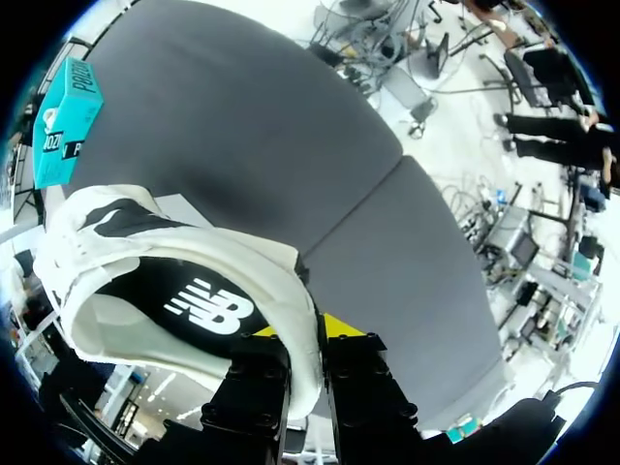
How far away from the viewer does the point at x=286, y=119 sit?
299 millimetres.
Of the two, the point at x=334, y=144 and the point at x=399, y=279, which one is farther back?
The point at x=399, y=279.
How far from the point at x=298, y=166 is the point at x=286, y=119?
85 millimetres.
